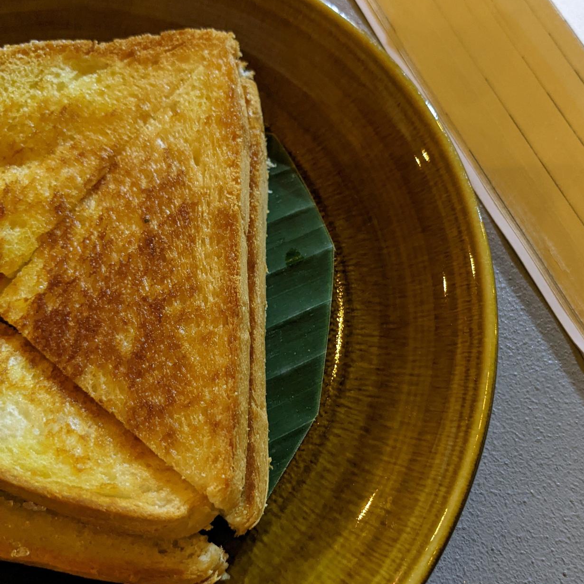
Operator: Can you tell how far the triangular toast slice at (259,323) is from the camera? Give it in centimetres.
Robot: 16.4
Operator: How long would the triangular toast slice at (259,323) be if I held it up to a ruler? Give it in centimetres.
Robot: 10.5
